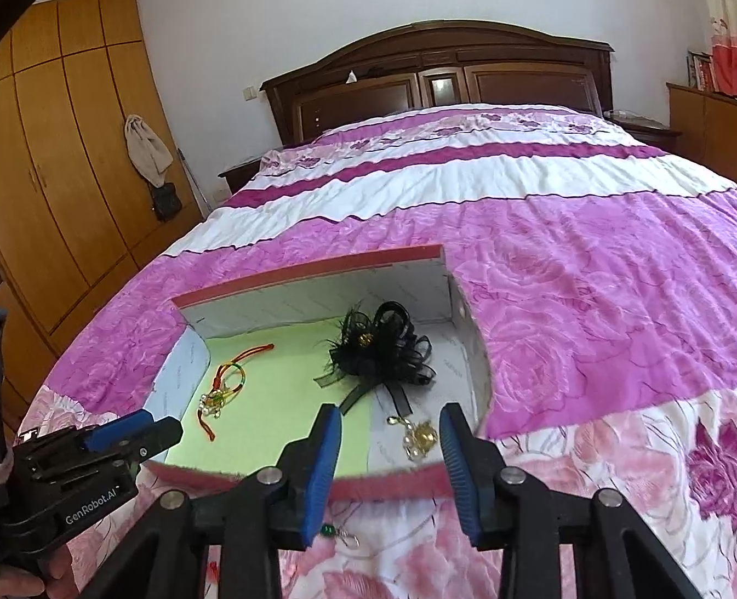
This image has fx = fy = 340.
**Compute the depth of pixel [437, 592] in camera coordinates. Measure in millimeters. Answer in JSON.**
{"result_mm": 125}

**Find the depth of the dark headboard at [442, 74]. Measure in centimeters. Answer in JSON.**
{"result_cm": 148.6}

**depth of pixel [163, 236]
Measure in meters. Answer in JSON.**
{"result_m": 1.990}

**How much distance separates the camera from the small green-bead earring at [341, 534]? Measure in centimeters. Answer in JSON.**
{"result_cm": 17.0}

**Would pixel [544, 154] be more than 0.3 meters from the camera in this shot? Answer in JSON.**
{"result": true}

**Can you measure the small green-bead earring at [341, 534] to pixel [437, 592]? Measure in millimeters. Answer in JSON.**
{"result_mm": 71}

